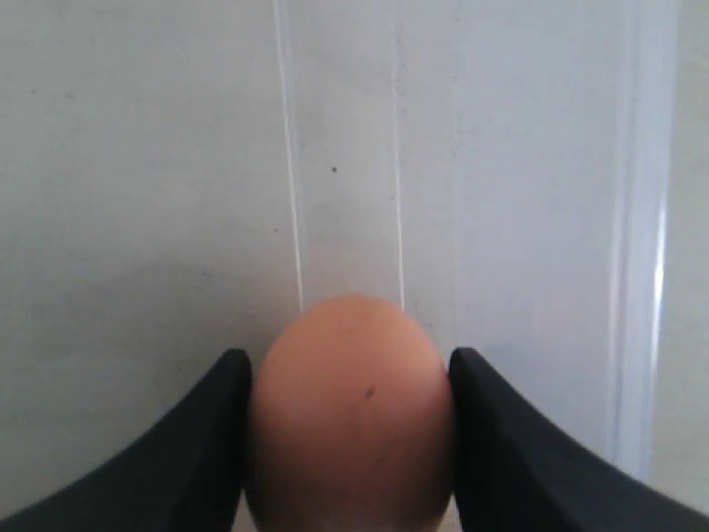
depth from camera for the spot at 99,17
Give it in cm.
Looks like 10.9cm.
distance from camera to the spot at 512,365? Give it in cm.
Close to 14.0cm.
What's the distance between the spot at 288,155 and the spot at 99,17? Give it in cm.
approx 4.6cm
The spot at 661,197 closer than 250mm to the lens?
Yes
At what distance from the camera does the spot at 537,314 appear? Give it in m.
Looks like 0.139m.
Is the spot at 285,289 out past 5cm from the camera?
Yes
